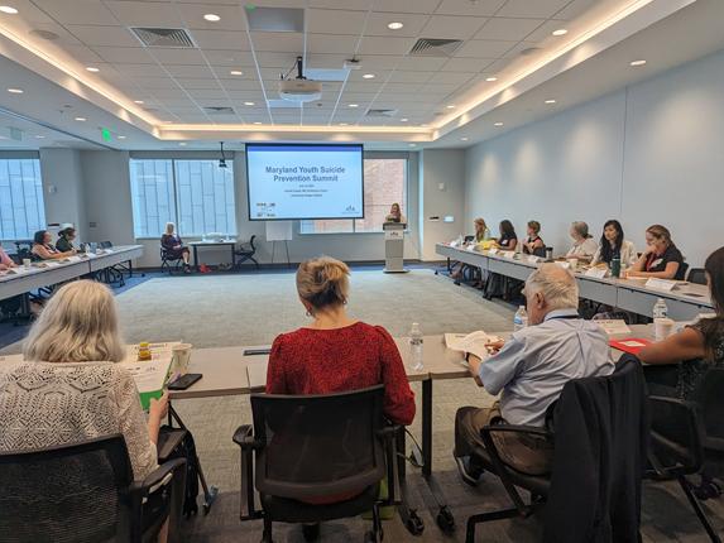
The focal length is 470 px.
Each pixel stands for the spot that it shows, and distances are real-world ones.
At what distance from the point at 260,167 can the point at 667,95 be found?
288 inches

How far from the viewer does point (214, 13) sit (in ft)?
13.2

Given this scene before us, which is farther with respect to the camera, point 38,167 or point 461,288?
point 38,167

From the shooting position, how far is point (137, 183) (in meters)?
11.0

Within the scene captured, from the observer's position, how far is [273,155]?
9953 millimetres

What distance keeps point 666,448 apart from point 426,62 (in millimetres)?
4774

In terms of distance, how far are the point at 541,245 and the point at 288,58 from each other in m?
4.33

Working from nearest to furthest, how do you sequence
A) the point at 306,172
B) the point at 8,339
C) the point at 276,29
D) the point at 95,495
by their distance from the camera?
the point at 95,495 → the point at 276,29 → the point at 8,339 → the point at 306,172

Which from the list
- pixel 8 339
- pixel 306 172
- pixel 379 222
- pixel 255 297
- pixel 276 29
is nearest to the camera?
pixel 276 29

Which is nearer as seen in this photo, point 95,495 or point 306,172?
point 95,495

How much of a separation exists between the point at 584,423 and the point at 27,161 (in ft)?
42.6

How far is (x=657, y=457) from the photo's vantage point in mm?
1888

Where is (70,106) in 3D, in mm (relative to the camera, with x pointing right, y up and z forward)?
(-3924, 2219, 6303)

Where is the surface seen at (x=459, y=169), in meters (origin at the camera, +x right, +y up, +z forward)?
(2.38, 2.49, 11.38)

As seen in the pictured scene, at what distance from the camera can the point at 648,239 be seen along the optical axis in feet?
14.5

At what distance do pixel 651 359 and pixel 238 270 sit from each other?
32.3ft

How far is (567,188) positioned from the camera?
7.20 meters

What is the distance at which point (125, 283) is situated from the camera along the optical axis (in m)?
9.34

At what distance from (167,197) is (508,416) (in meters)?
11.0

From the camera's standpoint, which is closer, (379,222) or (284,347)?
(284,347)

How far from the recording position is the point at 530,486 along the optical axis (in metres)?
1.67

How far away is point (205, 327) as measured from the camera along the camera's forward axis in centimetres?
568

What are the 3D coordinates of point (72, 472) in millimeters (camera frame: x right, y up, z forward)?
(-737, -513, 1194)
